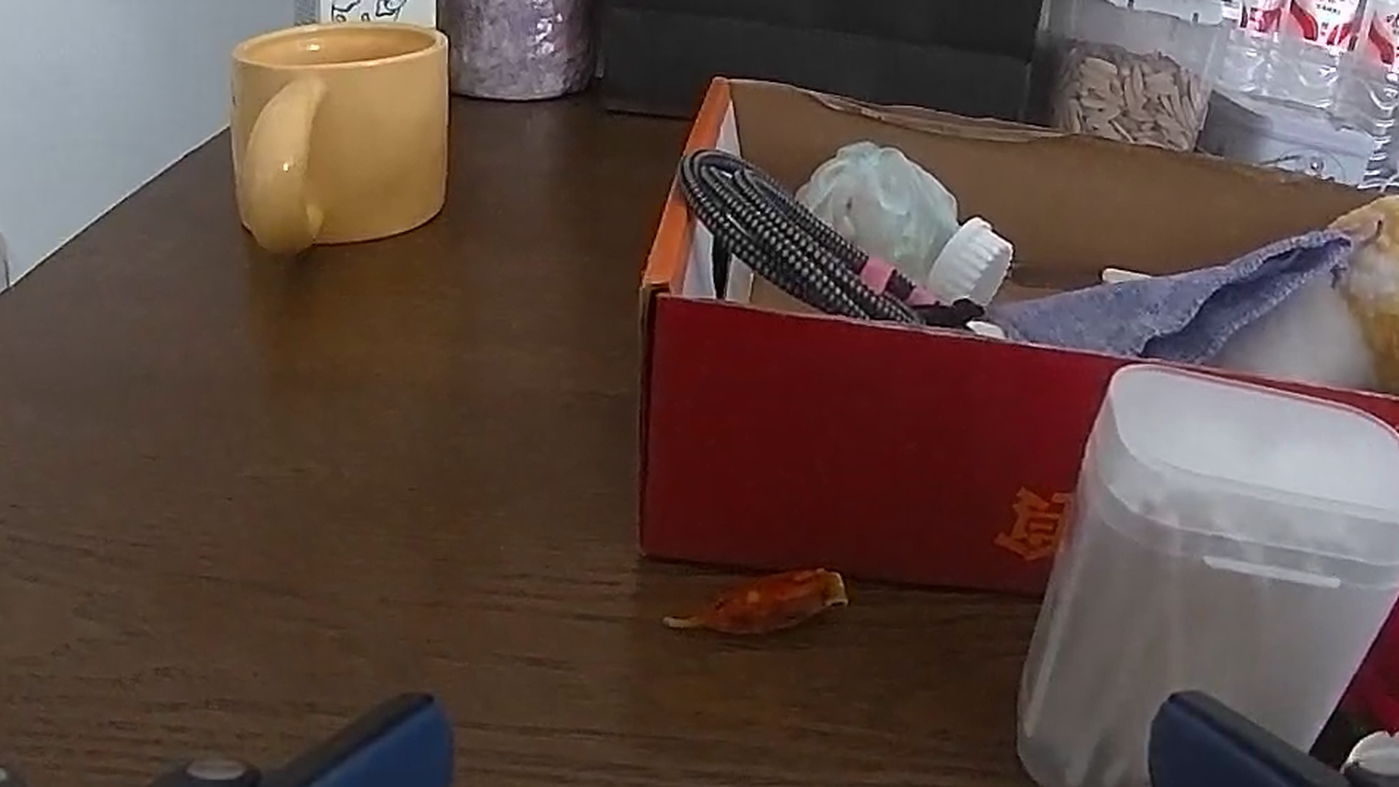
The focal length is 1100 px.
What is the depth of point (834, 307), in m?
0.267
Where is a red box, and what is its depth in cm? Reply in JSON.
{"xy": [921, 455], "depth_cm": 24.9}
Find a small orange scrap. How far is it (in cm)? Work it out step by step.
Position in the image: (774, 602)
Edges: (681, 628), (843, 584)
Span in the image = √((843 - 681)² + (628 - 584)²) = 168 px
Physical span ≈ 3.9 cm
Distance = focal length · physical span / span in the image = 1100 · 3.9 / 168 = 25.5 cm
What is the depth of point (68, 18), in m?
0.675
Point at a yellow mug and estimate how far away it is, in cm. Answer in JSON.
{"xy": [341, 112], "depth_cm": 38.8}
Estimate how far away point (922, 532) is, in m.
0.262
